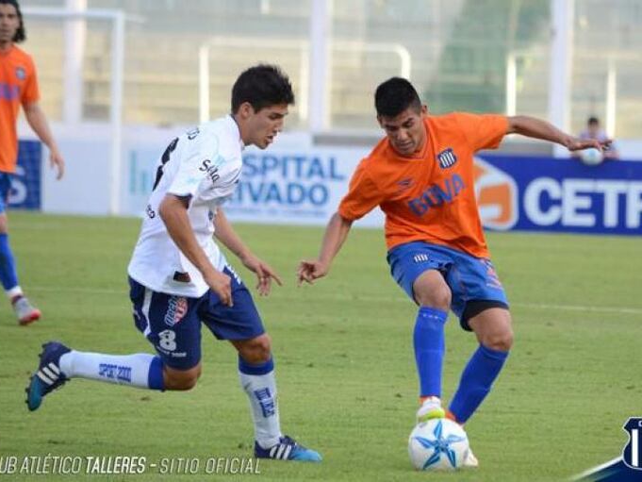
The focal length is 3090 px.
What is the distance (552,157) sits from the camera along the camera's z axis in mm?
46800

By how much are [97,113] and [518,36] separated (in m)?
7.79

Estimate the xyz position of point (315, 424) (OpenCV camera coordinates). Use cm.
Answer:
(-3, 98, 1639)

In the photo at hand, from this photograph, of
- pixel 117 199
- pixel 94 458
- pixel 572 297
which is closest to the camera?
pixel 94 458

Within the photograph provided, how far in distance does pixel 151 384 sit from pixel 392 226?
5.87ft

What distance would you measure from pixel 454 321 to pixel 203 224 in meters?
12.1

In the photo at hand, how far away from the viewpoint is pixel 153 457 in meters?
14.4

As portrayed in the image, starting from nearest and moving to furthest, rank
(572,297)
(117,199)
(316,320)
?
(316,320)
(572,297)
(117,199)

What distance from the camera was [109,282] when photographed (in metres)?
30.3

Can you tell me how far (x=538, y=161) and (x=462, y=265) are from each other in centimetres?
3141

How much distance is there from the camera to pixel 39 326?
23399 millimetres

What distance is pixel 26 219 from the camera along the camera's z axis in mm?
47079

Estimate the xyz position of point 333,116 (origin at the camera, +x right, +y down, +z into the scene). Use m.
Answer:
(0.23, -2.31, 57.28)

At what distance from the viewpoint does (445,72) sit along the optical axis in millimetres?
56898

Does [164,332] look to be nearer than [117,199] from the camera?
Yes

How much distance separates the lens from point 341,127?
57.0 metres

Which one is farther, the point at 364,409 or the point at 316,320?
the point at 316,320

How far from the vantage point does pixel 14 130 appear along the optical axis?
79.3ft

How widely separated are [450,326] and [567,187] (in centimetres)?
2162

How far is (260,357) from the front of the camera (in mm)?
14525

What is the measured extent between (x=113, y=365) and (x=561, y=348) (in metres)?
8.48

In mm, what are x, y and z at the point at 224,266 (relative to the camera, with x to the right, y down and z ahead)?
(-458, 121, 14728)

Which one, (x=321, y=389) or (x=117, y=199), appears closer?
(x=321, y=389)
